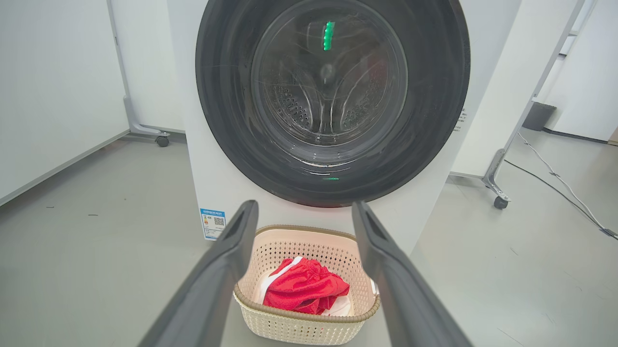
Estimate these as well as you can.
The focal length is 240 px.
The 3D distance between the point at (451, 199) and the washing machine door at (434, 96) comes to 894 mm.
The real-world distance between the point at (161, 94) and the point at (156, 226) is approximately 717 mm.
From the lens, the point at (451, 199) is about 1120 mm away.
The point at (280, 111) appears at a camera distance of 470 mm.
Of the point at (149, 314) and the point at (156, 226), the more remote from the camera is the point at (156, 226).
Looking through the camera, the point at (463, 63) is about 354 mm away.
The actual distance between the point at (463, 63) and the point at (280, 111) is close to 321 mm.
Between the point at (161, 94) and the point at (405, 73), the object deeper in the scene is the point at (161, 94).
